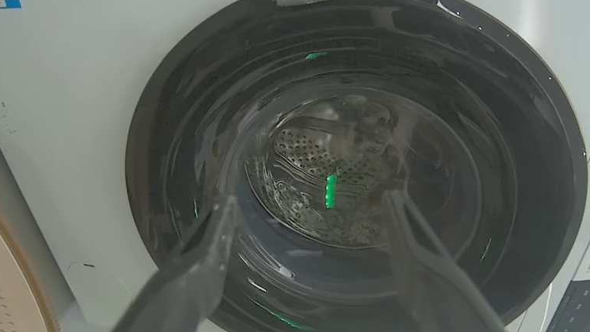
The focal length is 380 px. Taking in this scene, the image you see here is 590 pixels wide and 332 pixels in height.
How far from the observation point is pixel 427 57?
333mm

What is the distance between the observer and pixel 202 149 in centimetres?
42.8

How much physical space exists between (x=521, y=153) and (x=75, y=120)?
1.634 feet

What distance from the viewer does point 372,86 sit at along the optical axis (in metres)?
0.37

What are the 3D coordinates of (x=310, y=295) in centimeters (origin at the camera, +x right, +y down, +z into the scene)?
(2.2, 18.0, 52.5)

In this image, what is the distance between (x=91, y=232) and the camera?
1.803 ft

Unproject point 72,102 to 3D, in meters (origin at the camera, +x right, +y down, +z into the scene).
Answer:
(-0.259, -0.074, 0.457)

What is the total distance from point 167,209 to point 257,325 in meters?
0.21

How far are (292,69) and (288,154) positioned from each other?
136mm

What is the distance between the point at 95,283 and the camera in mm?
601

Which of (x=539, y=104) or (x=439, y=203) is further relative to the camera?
(x=439, y=203)

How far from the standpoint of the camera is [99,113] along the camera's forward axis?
0.46 metres

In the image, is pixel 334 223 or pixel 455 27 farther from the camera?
pixel 334 223

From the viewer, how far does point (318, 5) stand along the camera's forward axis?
323 millimetres

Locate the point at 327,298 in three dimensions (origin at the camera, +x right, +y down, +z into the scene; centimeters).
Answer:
(4.6, 18.5, 52.4)

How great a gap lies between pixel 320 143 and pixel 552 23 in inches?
10.38

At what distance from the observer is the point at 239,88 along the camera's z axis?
384mm

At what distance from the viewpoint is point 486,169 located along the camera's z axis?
15.27 inches

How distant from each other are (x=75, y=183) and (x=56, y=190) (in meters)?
0.04

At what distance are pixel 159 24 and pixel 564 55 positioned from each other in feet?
1.28

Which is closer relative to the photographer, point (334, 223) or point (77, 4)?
point (77, 4)
